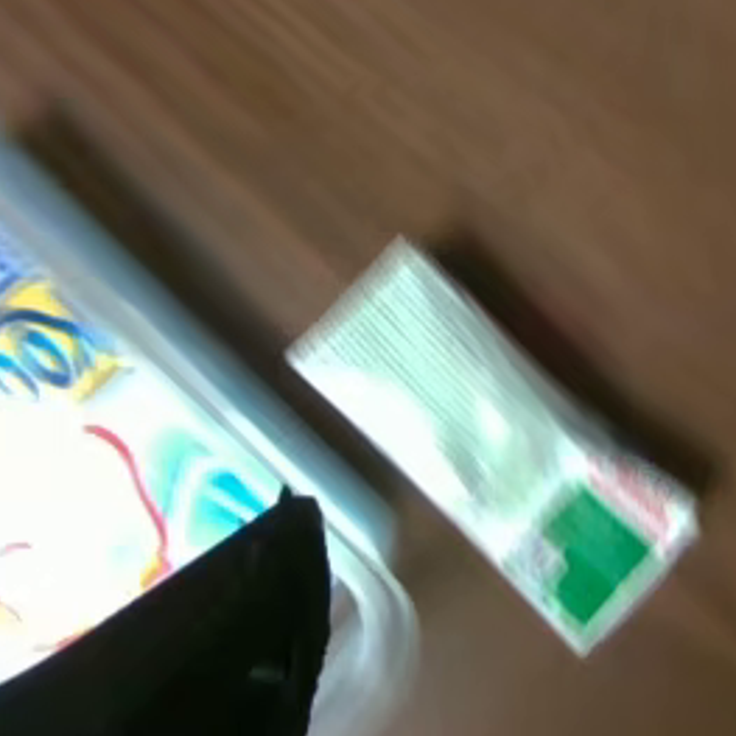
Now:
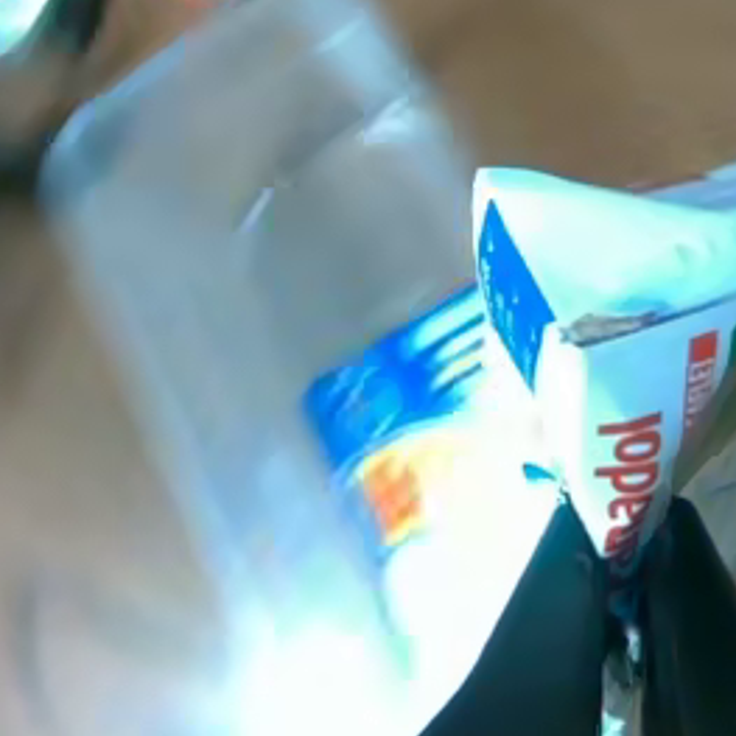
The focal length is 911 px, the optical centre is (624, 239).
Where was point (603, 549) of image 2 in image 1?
on the gripper
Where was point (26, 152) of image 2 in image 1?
out of view
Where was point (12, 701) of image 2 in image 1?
out of view
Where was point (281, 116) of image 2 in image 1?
out of view
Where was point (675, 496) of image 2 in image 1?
on the gripper
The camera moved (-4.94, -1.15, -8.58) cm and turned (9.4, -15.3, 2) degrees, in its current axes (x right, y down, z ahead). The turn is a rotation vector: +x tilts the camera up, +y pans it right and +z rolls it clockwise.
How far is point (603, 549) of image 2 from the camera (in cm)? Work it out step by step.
Same point in image 1: it moves with the camera, so can't triangulate
Depth by eye ≈ 8.0 cm
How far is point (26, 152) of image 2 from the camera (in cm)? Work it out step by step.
Same point in image 1: out of view, so can't triangulate
Depth by eye ≈ 47.2 cm
